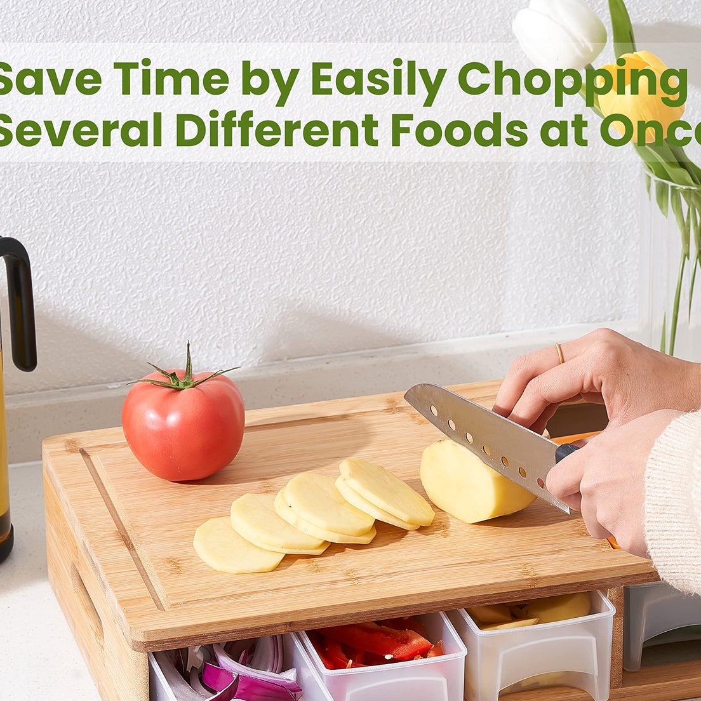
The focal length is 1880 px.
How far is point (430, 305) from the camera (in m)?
1.626
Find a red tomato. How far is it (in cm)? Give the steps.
Location: (184, 426)
Edge pixels: (123, 428), (243, 424)
Size in pixels = √((243 − 123)² + (428 − 424)²) = 120 px
Actual size ≈ 8.5 cm
Distance = focal length × actual size ÷ size in pixels = 1880 × 8.5 ÷ 120 = 133.2 cm
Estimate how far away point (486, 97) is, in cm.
155.0
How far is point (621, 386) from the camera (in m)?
1.249
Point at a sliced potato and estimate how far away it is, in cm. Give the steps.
Location: (468, 484)
Edge pixels: (422, 461), (521, 509)
Size in pixels = √((521 − 422)² + (509 − 461)²) = 110 px
Actual size ≈ 7.6 cm
Distance = focal length × actual size ÷ size in pixels = 1880 × 7.6 ÷ 110 = 129.9 cm
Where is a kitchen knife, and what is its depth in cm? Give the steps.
Location: (492, 437)
Edge pixels: (411, 388), (571, 509)
Size in pixels = √((571 − 411)² + (509 − 388)²) = 201 px
Actual size ≈ 13.5 cm
Distance = focal length × actual size ÷ size in pixels = 1880 × 13.5 ÷ 201 = 126.3 cm
